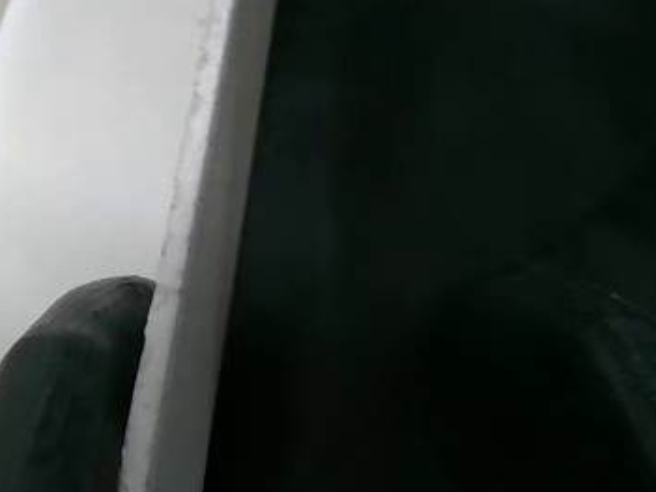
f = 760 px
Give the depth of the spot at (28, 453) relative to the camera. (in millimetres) 58
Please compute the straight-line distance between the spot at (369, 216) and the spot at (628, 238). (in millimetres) 38
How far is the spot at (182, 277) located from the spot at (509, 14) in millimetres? 101
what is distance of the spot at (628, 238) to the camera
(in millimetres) 116
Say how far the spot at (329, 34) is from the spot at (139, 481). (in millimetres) 106
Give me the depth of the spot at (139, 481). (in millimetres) 65
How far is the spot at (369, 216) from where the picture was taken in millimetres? 122
